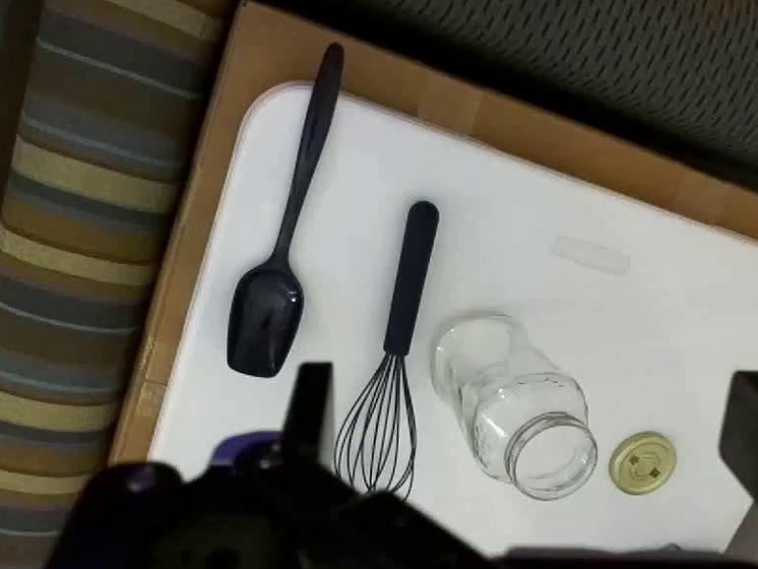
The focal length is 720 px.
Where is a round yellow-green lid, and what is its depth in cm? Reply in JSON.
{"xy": [644, 457], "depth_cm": 69.9}
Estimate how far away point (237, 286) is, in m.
0.558
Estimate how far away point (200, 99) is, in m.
0.574
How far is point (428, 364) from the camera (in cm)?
62.3
